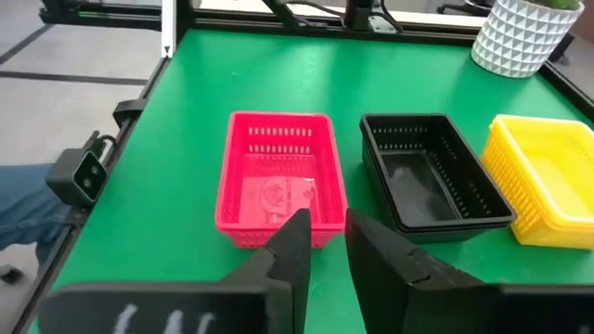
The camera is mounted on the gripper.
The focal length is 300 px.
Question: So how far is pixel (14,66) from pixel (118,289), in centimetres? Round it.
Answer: 282cm

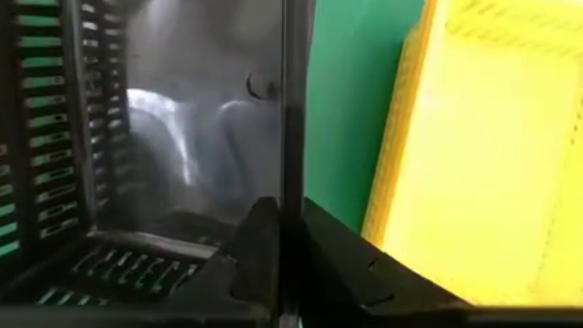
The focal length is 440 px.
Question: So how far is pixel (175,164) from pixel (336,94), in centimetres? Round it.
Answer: 11cm

